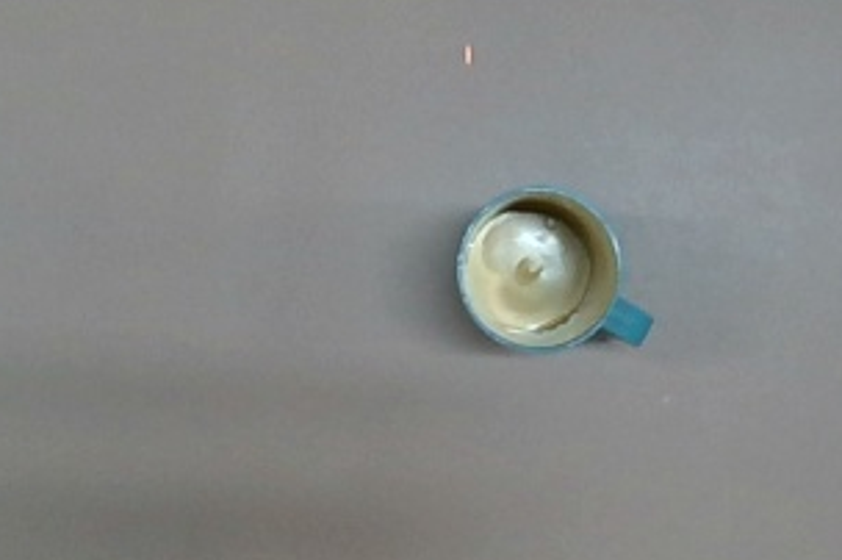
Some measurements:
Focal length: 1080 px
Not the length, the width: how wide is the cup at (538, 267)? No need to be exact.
93 mm
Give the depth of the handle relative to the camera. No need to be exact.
600 mm
